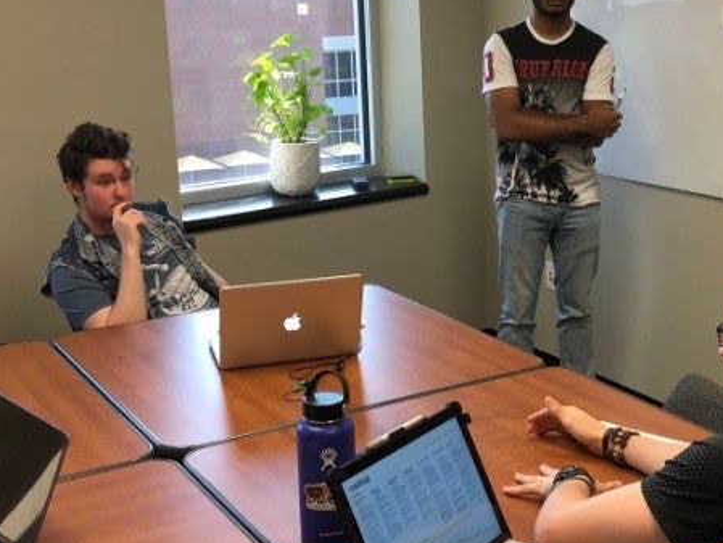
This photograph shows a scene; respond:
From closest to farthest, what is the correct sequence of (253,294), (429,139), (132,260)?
(253,294), (132,260), (429,139)

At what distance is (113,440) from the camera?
7.79 ft

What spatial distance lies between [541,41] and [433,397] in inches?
74.6

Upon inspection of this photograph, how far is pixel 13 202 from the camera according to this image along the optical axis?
400 cm

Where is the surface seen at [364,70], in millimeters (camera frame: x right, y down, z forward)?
(16, -843, 5043)

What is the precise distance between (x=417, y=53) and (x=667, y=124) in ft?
3.88

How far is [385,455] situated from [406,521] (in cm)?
10

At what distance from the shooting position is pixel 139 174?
166 inches

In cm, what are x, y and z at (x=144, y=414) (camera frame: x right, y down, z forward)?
(-44, 29, 250)

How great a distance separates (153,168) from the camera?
4.25m

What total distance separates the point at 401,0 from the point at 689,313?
1751 millimetres

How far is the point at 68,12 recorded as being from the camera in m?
4.01

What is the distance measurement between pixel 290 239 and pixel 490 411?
2.32 meters

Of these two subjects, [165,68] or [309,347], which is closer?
[309,347]

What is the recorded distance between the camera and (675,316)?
414 cm

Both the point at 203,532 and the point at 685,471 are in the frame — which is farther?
the point at 203,532

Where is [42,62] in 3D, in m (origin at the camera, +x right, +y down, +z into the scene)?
(-1.02, -0.67, 3.98)

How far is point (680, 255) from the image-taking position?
4.07m

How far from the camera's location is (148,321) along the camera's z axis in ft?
10.4

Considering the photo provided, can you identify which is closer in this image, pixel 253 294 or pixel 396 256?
pixel 253 294

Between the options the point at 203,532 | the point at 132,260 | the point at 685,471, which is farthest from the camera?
the point at 132,260

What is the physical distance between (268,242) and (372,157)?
789mm

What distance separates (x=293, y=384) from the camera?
2619 millimetres
